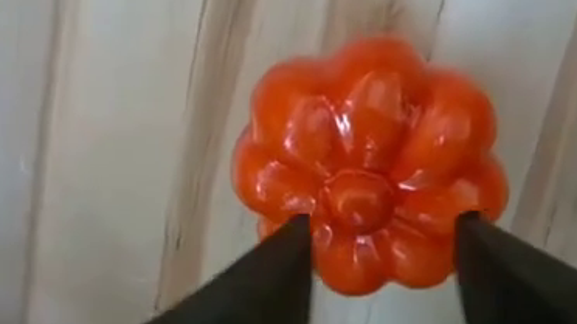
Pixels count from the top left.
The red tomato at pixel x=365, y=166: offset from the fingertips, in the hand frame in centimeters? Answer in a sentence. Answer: To bring the fingertips to the red tomato at pixel x=365, y=166, the gripper must move 0.3 cm to the left, 0.5 cm up and 2.7 cm forward.
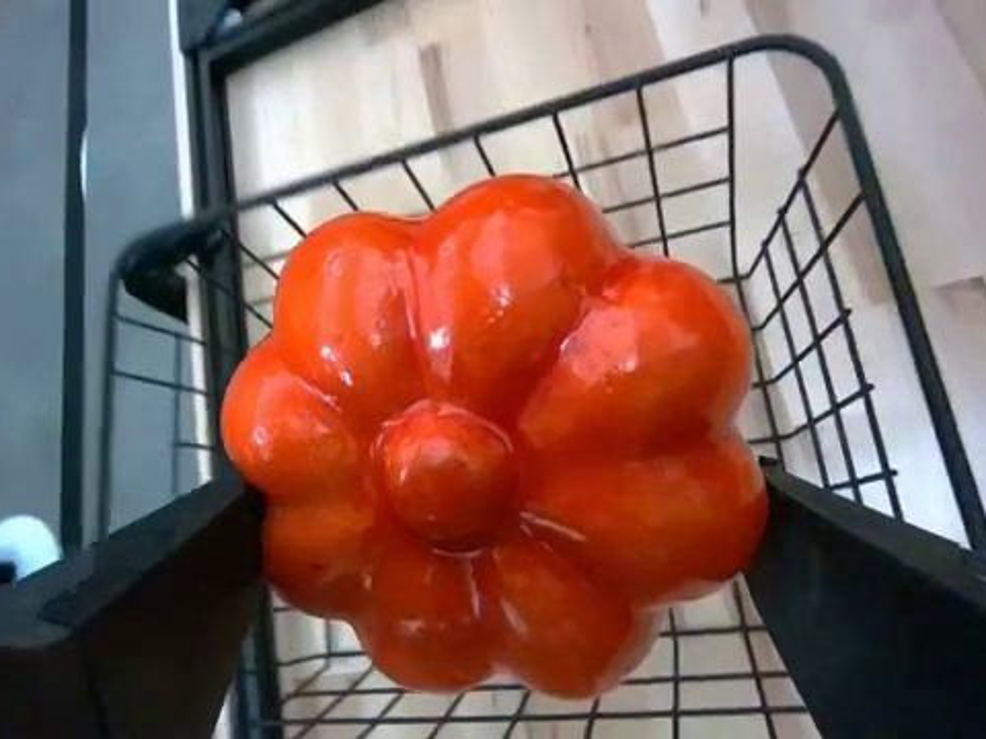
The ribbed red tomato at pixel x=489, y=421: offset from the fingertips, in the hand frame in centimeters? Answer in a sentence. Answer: To bring the fingertips to the ribbed red tomato at pixel x=489, y=421, the gripper must move 0.4 cm to the left, 2.0 cm up and 1.7 cm back.
